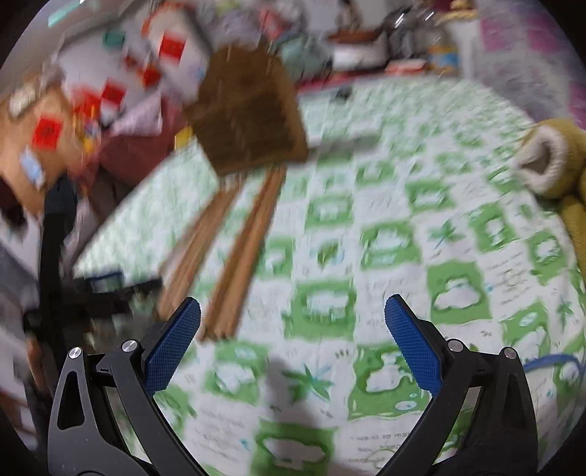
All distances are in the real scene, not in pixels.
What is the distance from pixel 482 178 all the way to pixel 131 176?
1.830 m

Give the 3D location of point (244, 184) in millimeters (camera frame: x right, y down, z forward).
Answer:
(-69, -71, 306)

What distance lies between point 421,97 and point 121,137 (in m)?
1.764

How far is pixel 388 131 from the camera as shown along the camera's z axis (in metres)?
0.283

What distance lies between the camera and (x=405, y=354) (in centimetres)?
8.0

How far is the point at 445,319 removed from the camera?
0.103 m

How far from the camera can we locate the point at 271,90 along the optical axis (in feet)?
0.717

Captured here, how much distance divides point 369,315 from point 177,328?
4.15 inches

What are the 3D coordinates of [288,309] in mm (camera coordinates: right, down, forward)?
(-3, 51, 149)

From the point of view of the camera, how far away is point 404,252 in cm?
14.7

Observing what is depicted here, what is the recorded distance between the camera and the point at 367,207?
191 millimetres

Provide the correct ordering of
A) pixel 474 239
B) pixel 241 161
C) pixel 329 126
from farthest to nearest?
pixel 329 126
pixel 241 161
pixel 474 239

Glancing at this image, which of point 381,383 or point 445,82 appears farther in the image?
point 445,82

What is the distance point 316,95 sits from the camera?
0.676m

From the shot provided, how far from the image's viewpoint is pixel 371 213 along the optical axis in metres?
0.185

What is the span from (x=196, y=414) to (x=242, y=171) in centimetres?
29.6

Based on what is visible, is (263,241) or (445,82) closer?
(263,241)
